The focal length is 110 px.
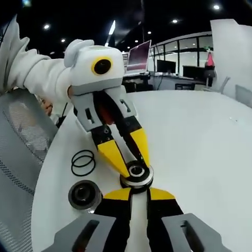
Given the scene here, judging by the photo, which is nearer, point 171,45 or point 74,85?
point 74,85

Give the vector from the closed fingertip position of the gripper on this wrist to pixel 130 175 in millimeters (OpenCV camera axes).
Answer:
(-14, -12, 2)

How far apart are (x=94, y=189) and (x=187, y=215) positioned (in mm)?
101

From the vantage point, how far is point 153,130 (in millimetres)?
244

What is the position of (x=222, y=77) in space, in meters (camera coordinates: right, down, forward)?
(1.695, -0.941, 1.298)

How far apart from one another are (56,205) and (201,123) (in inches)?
14.21

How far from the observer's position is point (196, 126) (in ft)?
0.803

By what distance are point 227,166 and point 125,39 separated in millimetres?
923

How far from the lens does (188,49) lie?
7.965 ft

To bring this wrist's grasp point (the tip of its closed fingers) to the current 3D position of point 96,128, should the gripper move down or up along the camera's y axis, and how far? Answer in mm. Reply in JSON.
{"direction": "up", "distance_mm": 67}

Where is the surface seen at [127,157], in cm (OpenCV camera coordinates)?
(0.2, 5.1, 17.5)

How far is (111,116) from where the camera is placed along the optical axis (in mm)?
172

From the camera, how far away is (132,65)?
79.4 cm

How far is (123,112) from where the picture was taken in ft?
0.491

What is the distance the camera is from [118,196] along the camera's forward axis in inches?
3.29

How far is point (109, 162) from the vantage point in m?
0.121

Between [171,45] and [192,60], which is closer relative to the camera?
[192,60]

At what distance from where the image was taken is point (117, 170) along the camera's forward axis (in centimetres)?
12.0

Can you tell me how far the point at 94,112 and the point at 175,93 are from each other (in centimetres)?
58.7

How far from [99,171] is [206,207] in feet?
0.518

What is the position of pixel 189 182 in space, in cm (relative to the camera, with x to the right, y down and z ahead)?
(8.4, 7.6, 11.7)

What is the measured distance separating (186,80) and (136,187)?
2.132 m

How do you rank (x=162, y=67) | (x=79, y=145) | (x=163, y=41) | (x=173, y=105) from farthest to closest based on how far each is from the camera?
1. (x=163, y=41)
2. (x=162, y=67)
3. (x=173, y=105)
4. (x=79, y=145)

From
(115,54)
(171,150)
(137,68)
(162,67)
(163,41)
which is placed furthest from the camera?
(163,41)

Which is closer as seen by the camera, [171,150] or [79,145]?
[171,150]

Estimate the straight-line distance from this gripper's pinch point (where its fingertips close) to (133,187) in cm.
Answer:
1.3

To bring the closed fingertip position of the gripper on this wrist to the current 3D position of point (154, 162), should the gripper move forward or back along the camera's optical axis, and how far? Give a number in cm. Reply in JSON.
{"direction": "forward", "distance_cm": 4.0}
